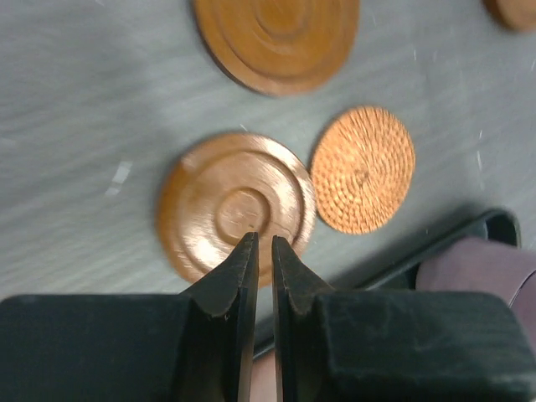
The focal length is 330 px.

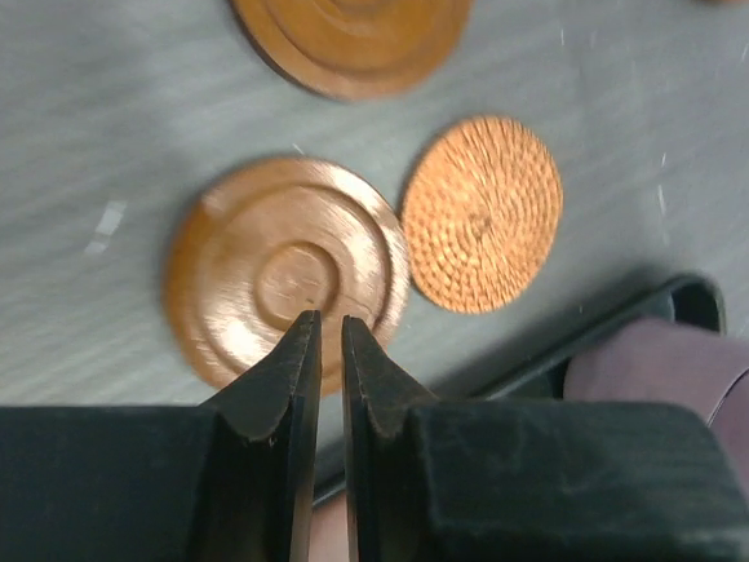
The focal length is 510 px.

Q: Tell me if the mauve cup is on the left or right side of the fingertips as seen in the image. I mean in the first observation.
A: right
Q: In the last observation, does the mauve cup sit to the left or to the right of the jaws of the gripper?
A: right
